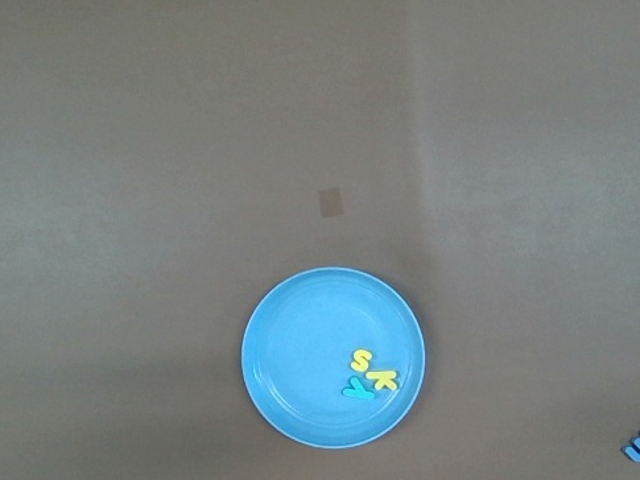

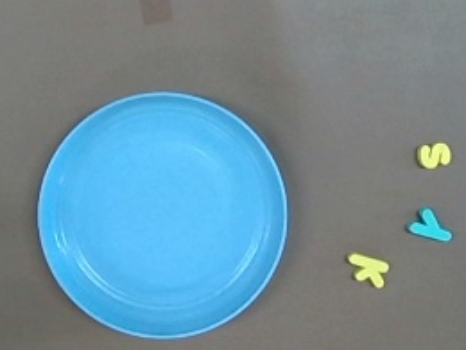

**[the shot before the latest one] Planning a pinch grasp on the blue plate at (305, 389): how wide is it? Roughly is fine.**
about 197 mm

